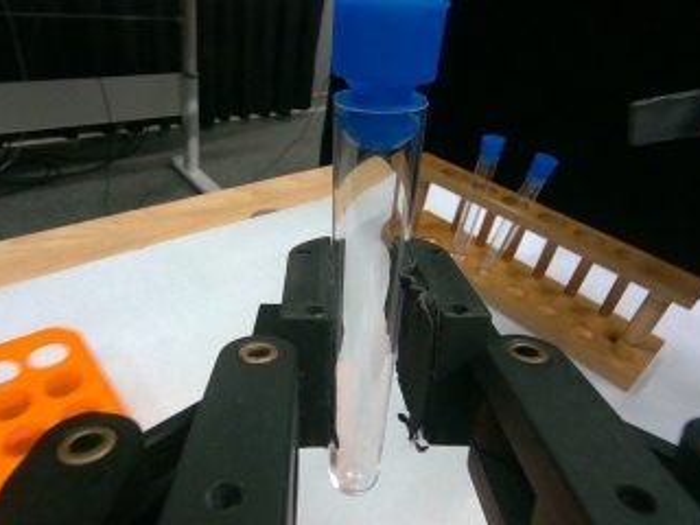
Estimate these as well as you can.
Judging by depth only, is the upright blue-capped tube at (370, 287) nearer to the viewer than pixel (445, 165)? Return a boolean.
true
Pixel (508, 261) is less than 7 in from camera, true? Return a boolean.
false
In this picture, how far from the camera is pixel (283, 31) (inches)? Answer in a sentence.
From the lens, pixel (283, 31) is about 92.6 in away.
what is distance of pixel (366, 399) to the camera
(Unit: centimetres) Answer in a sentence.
In camera coordinates, pixel (366, 399) has a depth of 9.2 cm.
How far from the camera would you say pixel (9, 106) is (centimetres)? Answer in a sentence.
From the viewpoint of this photo, pixel (9, 106) is 136.2 cm away.
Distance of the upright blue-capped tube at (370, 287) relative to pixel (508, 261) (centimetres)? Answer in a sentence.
Pixel (508, 261) and the upright blue-capped tube at (370, 287) are 39.5 cm apart.
